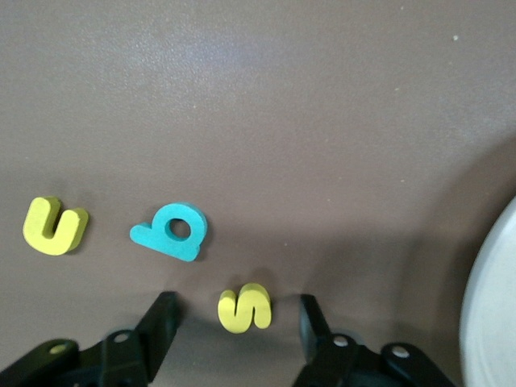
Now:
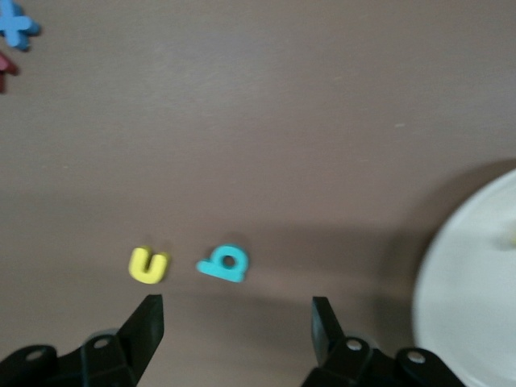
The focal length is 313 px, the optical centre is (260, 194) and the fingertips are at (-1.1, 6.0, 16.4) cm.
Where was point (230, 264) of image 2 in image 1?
[181, 234]
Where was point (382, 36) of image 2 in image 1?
out of view
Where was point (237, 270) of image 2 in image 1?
[191, 243]
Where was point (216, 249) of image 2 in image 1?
[161, 209]
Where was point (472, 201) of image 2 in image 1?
out of view
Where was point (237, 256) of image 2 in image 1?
[192, 222]
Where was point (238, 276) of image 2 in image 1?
[192, 252]
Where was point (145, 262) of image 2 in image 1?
[50, 221]
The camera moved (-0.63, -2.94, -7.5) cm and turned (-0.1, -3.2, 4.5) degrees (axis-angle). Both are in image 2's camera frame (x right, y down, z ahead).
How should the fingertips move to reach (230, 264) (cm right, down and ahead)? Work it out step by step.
Match in image 1: (181, 234)
Lens distortion: small
With the camera's turn undone = (181, 234) rotated by (0.1, 3.2, -4.5) degrees = (203, 238)
Disparity in x = 203 - 230 = -27 px
Pixels from centre = 203 - 260 = -57 px
Depth = (focal length · move right - pixels from centre · move ahead) / disparity = (313 · (-0.63) - (-57) · (-7.5)) / (-27) = (-197.19 - 427.5) / (-27) = -624.69 / (-27) = 23.1 cm
Right of the camera = (x - centre x) · depth / focal length = (230 - 260) · 23.1 / 313 = -2.2 cm
Down from the camera = (y - centre y) · depth / focal length = (264 - 194) · 23.1 / 313 = 5.2 cm
Offset = (right, down, depth) - fingertips = (-2.2, 5.2, 23.1) - (-1.1, 6.0, 16.4) = (-1.1, -0.8, 6.7) cm
Would closing now pinch that exact spot? no
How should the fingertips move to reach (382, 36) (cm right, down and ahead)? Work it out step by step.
Match in image 1: out of view, so can't triangulate
Estimated depth ≈ 20.3 cm
Right of the camera ≈ 8.0 cm
Down from the camera ≈ -10.4 cm
Offset = (right, down, depth) - fingertips = (8.0, -10.4, 20.3) - (-1.1, 6.0, 16.4) = (9.1, -16.4, 3.9) cm
Would closing now pinch that exact spot? no
